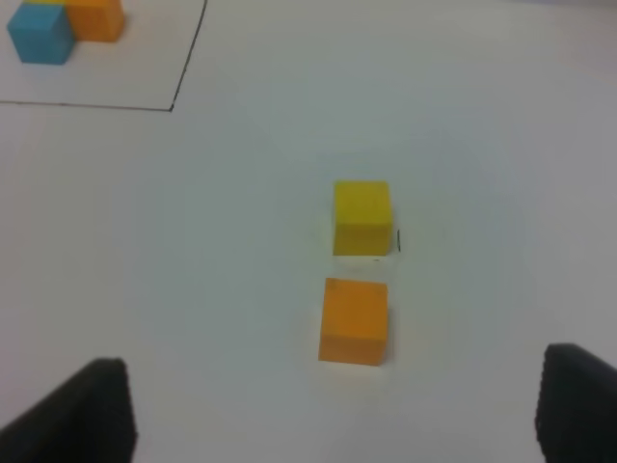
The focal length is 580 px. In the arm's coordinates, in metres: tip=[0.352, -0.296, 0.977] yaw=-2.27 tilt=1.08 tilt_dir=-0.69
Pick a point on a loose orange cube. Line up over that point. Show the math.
Loose orange cube: pixel (354, 319)
Spot straight below the gripper: below the image
Gap right in the image ~ 0.022 m
Gap up in the image ~ 0.134 m
Image right, in the arm's axes = (cos(yaw), sin(yaw)) = (cos(-2.27), sin(-2.27)) = (-0.644, -0.765)
Image up, in the arm's axes = (-sin(yaw), cos(yaw)) = (0.765, -0.644)
Move = gap right * image right + gap up * image up = 0.022 * (-0.644, -0.765) + 0.134 * (0.765, -0.644) = (0.088, -0.103) m
New position = tip + move = (0.352, -0.296) + (0.088, -0.103) = (0.440, -0.399) m
Distance to move = sqrt(0.088**2 + (-0.103)**2) = 0.135 m
Lined up before the move (within 0.02 m)? 0.135 >= 0.02, so no
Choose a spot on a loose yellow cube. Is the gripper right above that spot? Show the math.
Loose yellow cube: pixel (362, 218)
Spot straight below the gripper: below the image
Gap right in the image ~ 0.032 m
Gap up in the image ~ 0.212 m
Image right, in the arm's axes = (cos(yaw), sin(yaw)) = (cos(-2.27), sin(-2.27)) = (-0.644, -0.765)
Image up, in the arm's axes = (-sin(yaw), cos(yaw)) = (0.765, -0.644)
Move = gap right * image right + gap up * image up = 0.032 * (-0.644, -0.765) + 0.212 * (0.765, -0.644) = (0.142, -0.161) m
New position = tip + move = (0.352, -0.296) + (0.142, -0.161) = (0.494, -0.457) m
Distance to move = sqrt(0.142**2 + (-0.161)**2) = 0.215 m
Lined up (within 0.02 m)? 0.215 >= 0.02, so no
